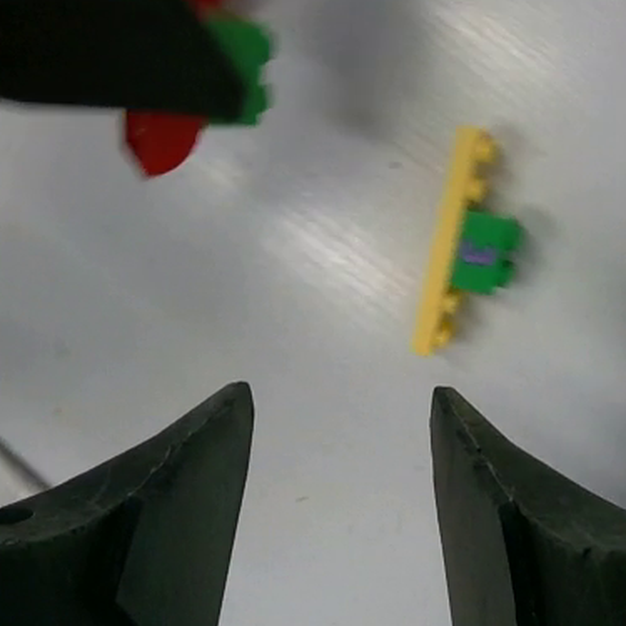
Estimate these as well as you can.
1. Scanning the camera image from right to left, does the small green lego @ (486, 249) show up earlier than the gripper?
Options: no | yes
yes
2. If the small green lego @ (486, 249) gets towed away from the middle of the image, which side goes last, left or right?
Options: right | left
left
